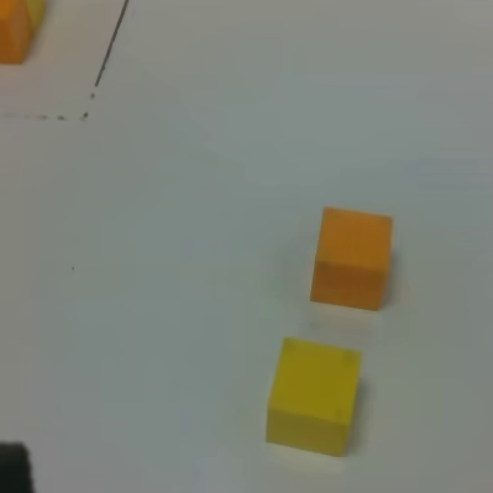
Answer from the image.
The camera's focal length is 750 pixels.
1. Does the orange cube at [353, 248] appear somewhere other than right of the photo's centre?
No.
2. Is the right half of the image free of the orange cube at [353, 248]?
No.
